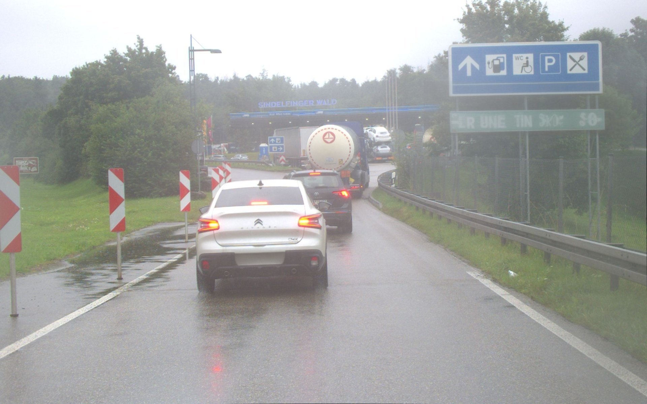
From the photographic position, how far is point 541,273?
16765mm

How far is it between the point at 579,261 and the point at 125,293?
616cm

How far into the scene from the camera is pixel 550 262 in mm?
17789

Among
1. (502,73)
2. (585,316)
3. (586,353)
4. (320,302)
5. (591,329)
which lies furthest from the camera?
(502,73)

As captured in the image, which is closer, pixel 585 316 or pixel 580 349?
pixel 580 349

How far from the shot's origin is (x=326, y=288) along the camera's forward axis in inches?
570

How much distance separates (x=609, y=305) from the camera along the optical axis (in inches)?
497

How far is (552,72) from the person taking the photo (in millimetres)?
33864

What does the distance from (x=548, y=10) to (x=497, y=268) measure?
37.9m

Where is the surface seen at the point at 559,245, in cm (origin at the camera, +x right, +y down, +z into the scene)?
(330, 66, 1599)

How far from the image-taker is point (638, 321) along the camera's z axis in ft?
37.7

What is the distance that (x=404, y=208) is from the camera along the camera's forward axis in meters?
39.9

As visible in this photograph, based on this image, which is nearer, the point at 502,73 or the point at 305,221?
the point at 305,221

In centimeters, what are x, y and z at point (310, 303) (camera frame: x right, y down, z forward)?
(-14, 131, 1440)

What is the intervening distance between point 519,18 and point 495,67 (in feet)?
69.7

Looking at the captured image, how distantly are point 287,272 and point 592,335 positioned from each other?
4758mm

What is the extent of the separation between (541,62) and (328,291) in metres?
20.9

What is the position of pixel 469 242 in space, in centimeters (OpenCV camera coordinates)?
(302, 91, 2354)

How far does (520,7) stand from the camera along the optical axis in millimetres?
52474

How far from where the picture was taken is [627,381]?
8.50m

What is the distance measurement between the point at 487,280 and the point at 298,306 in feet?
11.1

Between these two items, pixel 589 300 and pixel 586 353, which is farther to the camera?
pixel 589 300

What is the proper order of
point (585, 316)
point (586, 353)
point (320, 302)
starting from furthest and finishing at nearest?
point (320, 302)
point (585, 316)
point (586, 353)
